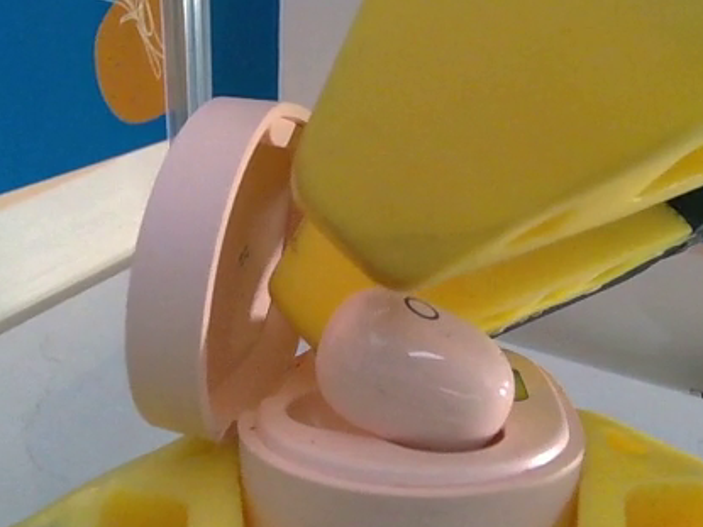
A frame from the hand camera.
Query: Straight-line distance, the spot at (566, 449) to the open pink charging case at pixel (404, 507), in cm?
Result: 2.0 centimetres
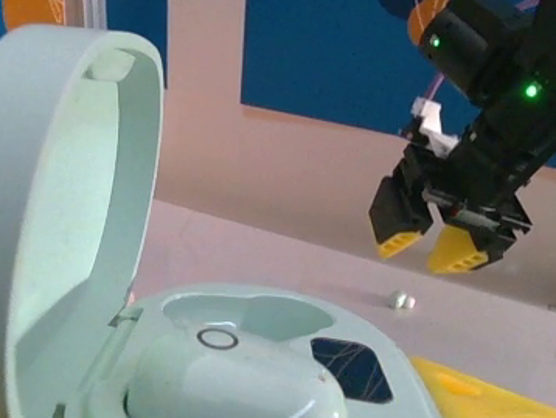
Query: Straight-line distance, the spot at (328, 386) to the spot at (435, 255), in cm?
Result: 50.2 centimetres
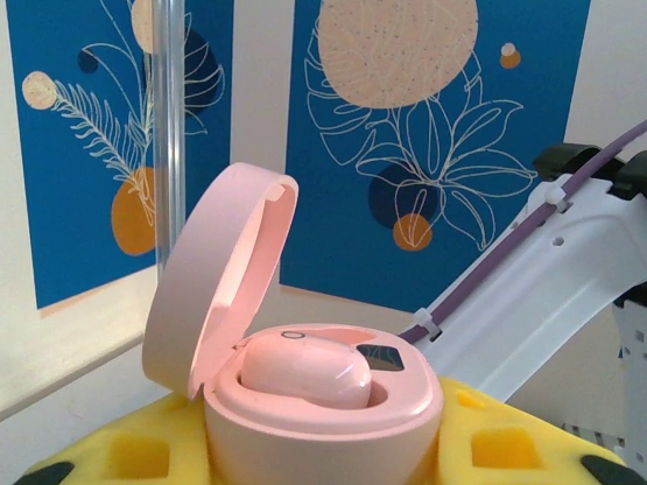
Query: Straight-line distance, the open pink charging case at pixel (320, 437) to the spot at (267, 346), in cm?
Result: 1.8 centimetres
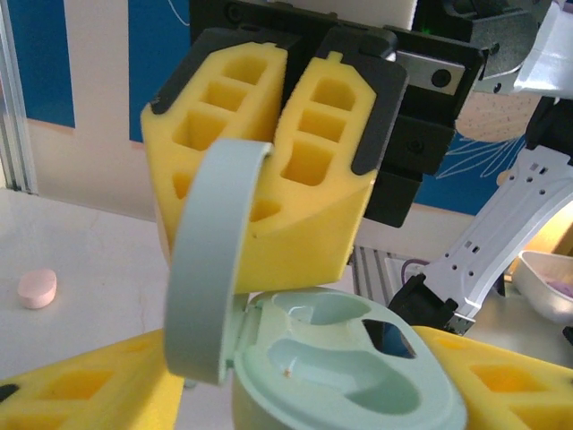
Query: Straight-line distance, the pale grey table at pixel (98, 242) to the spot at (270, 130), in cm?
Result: 59.9 centimetres
